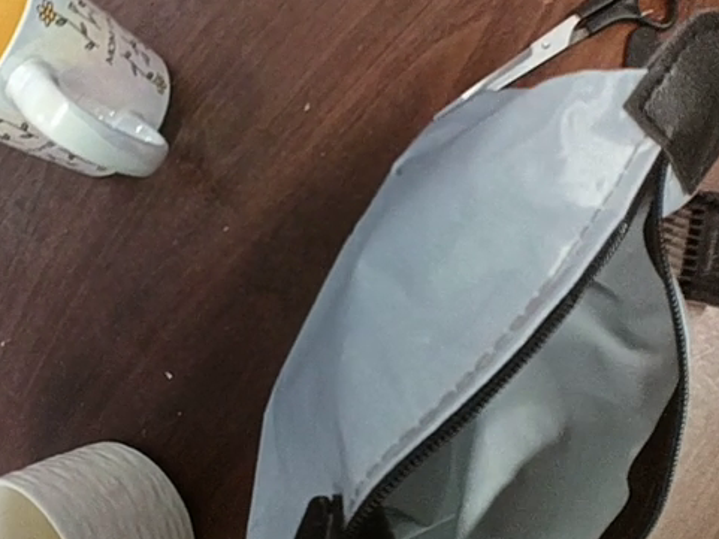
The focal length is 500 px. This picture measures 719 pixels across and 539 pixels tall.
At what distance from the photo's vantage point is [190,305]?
256mm

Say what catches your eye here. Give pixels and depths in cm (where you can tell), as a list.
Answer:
- scissors (588,14): 21.7 cm
- pouch (476,275)
- guard (718,250): 18.5 cm
- ribbed mug (87,521): 18.1 cm
- printed mug (42,66): 17.1 cm

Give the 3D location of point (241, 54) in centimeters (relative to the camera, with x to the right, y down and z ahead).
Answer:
(-6.7, -12.3, 26.5)

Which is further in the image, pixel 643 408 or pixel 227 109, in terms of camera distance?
pixel 227 109

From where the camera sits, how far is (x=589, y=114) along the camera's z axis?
86 millimetres

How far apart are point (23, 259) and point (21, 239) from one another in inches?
0.56

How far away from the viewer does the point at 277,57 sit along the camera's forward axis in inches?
10.19

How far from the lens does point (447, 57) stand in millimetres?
236

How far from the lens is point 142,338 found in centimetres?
26.1

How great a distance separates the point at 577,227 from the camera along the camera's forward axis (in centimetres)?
8.0

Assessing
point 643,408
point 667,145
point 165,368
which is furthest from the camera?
point 165,368

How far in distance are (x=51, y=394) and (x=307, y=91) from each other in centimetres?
24.6

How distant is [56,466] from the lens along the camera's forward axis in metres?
0.204

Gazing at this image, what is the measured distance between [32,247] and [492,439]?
0.305m

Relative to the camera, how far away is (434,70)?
0.777 feet

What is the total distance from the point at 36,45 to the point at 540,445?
265mm

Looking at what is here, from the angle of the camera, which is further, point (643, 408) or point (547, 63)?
point (547, 63)

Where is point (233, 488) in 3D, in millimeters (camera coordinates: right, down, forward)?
(-64, 115, 240)
